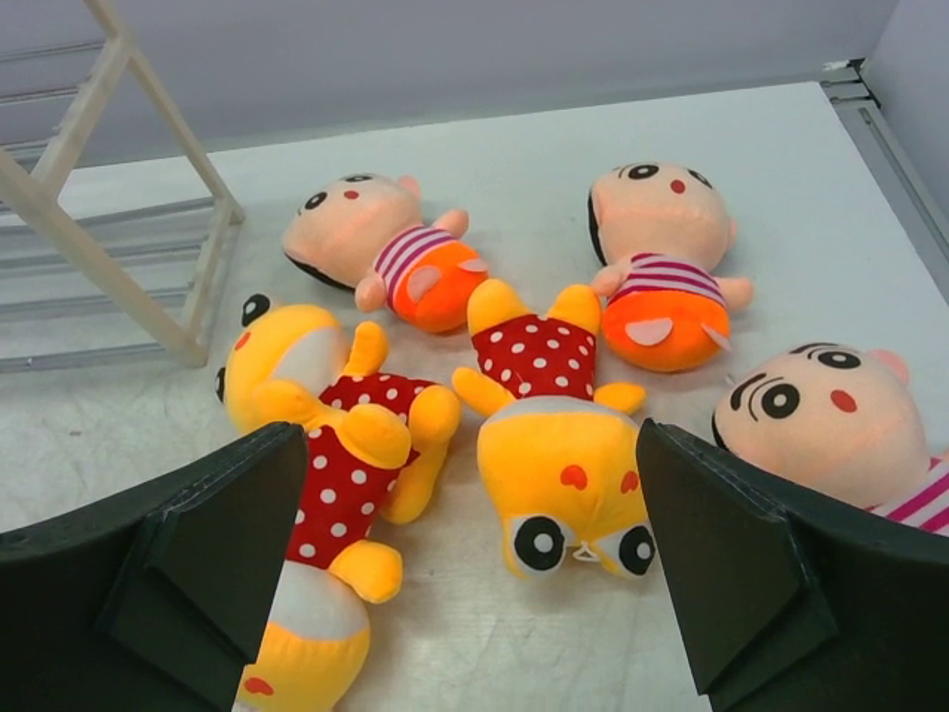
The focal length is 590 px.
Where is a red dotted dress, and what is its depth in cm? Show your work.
Location: (536, 355)
Opposite edges: (477, 355), (594, 358)
Span in pixels = √((594 − 477)² + (358 − 355)²) = 117 px
Physical span ≈ 8.1 cm
Depth = focal length × physical span ÷ span in pixels = 590 × 8.1 ÷ 117 = 40.8 cm
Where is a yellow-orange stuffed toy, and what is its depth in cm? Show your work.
Location: (558, 436)
Opposite edges: (480, 432), (632, 422)
Span in pixels = √((632 − 480)² + (432 − 422)²) = 152 px
Physical span ≈ 9.0 cm
Depth = focal length × physical span ÷ span in pixels = 590 × 9.0 ÷ 152 = 34.9 cm
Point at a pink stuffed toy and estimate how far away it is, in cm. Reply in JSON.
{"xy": [825, 416], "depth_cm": 31.2}
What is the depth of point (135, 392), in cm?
49.8
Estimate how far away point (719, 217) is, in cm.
42.3
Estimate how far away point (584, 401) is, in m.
0.36
